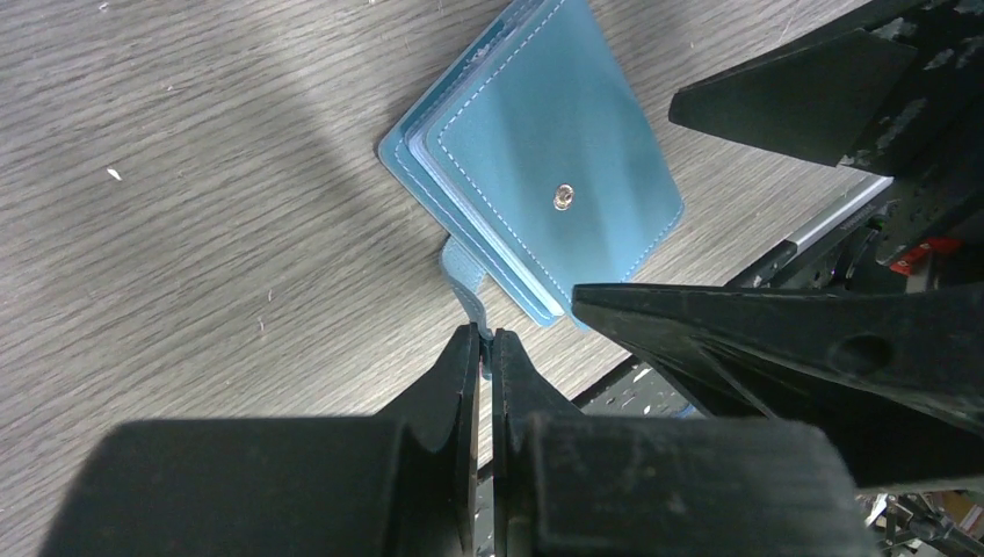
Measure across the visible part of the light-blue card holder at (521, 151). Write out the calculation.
True size ≈ 8.0 cm
Edges: (434, 216), (638, 104)
Apparent size = √((638 - 434)² + (216 - 104)²) = 233 px
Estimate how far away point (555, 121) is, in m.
0.158
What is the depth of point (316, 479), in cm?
3.2
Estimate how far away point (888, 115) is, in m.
0.154
